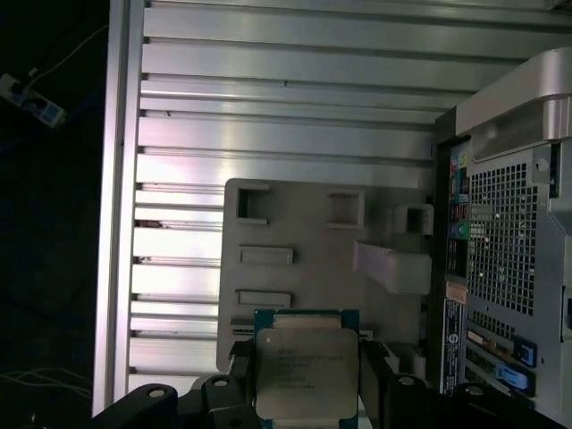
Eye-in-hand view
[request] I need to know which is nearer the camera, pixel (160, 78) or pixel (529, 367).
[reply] Weighing pixel (160, 78) against pixel (529, 367) for camera distance, the nearer is pixel (529, 367).
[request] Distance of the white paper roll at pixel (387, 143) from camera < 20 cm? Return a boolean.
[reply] I can't see the white paper roll here.
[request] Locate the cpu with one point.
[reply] (307, 361)
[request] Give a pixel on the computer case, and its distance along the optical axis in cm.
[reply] (504, 223), 28 cm
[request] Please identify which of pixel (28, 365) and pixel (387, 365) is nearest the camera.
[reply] Out of pixel (28, 365) and pixel (387, 365), closest to the camera is pixel (387, 365).
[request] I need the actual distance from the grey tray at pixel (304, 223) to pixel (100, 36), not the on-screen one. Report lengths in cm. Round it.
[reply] Measured in 3D, the distance from the grey tray at pixel (304, 223) to pixel (100, 36) is 120 cm.
